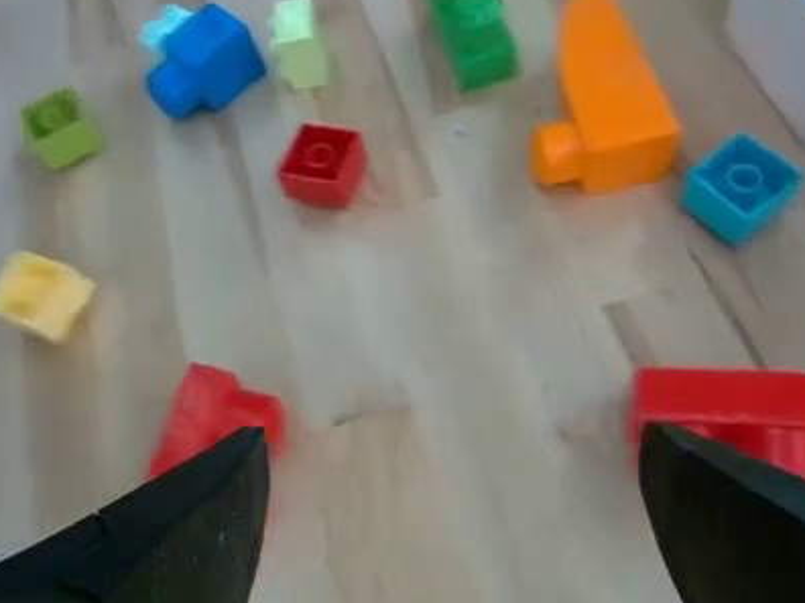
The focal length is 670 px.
[request] To slide the orange block at (610, 149) toward the blue block at (742, 183), which way should I push it, left or right, from the camera's view?
(a) right
(b) left
[reply] a
[request] Would turning the camera left swing it away from or toward the blue block at (742, 183)?
(a) away from
(b) toward
[reply] a
[request] Suppose a fan blew on the green block at (59, 130) from the side that faces away from the centre of the picture. Which way would it get pushed, left or right?
(a) left
(b) right
[reply] b
[request] If a scanner swept across the photo starting from its left edge, which would it reach first, the orange block at (610, 149) or the green block at (59, 130)?
(a) the orange block
(b) the green block
[reply] b
